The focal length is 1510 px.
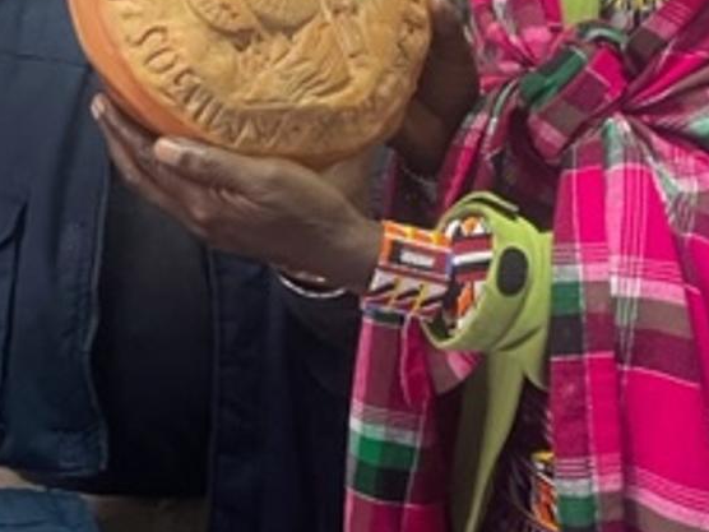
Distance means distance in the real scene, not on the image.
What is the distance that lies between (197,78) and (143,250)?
358mm

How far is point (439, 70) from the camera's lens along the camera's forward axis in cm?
101

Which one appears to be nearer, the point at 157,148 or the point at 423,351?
the point at 157,148

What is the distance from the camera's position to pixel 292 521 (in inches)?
46.4

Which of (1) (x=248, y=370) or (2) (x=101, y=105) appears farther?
(1) (x=248, y=370)

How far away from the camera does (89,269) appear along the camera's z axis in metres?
1.11

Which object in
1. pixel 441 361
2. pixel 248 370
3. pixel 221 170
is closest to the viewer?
pixel 221 170

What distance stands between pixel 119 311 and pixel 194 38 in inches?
15.1

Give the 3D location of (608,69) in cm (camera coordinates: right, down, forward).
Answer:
(15, -12, 90)

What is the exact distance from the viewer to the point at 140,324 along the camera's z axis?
114cm

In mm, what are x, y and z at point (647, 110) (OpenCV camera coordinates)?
(173, -92, 884)

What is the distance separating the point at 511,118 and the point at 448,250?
138 millimetres

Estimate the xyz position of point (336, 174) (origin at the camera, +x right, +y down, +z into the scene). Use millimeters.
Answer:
(-11, -58, 948)

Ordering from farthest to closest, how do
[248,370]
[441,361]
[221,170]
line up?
1. [248,370]
2. [441,361]
3. [221,170]

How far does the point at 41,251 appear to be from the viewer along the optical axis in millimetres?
1109

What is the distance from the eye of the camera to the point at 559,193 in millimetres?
889

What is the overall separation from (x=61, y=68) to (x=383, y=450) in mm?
373

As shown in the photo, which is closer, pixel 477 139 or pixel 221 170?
pixel 221 170

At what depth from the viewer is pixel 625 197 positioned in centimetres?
84

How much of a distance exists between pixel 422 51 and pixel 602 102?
11cm

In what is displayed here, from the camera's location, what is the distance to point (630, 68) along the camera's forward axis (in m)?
0.90

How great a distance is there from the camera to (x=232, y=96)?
2.66 feet

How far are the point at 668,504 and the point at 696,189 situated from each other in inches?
7.1
